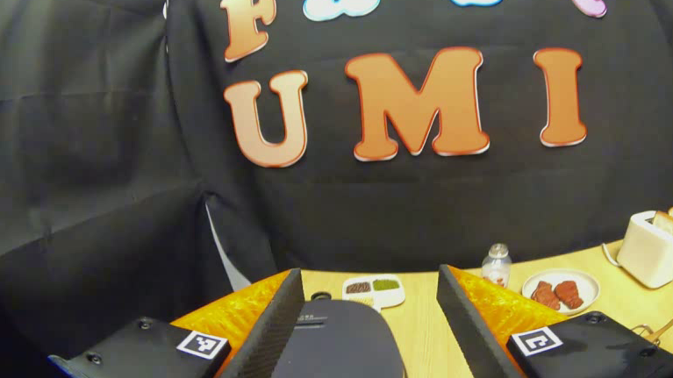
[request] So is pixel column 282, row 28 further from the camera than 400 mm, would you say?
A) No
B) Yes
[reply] B) Yes
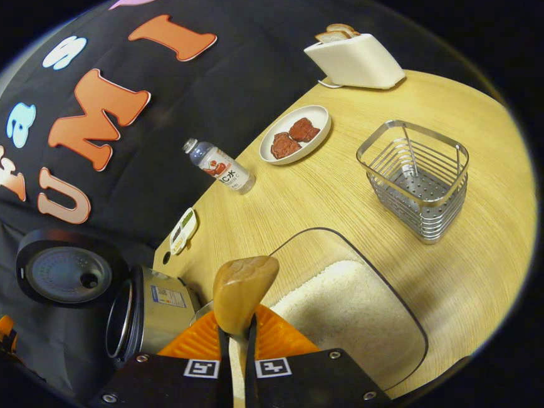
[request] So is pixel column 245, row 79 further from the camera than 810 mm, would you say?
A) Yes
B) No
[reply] B) No
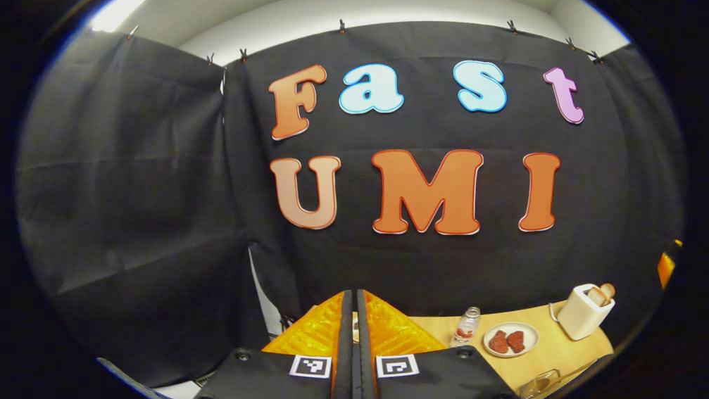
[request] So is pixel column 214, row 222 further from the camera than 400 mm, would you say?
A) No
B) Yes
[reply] B) Yes
